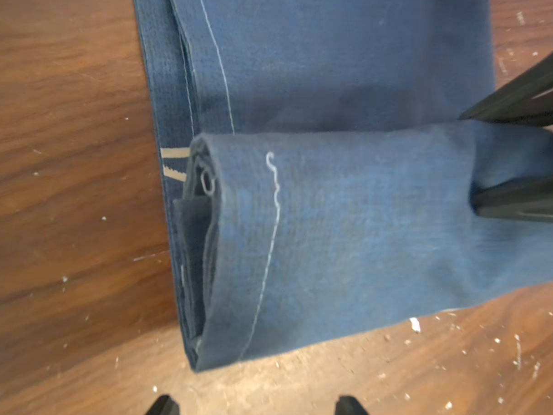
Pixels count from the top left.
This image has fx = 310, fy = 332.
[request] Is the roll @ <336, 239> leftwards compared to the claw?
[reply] no
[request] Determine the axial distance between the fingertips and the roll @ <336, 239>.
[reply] 3.1 centimeters
